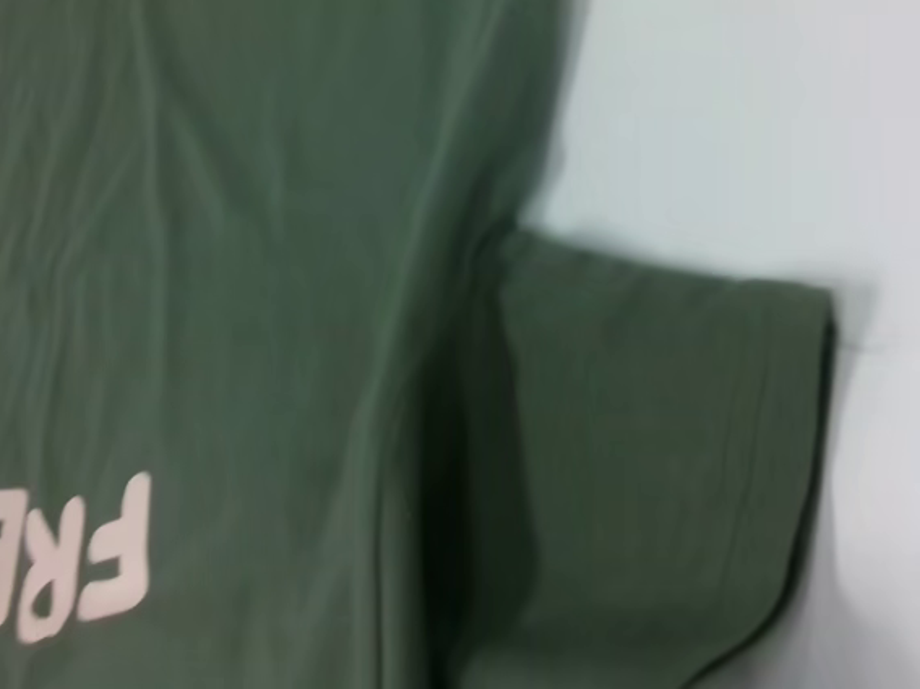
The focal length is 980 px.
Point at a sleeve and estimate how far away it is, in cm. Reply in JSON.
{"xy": [625, 409], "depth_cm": 24.4}
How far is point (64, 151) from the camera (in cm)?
45.6
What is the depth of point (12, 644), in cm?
36.3
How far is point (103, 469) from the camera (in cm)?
36.4
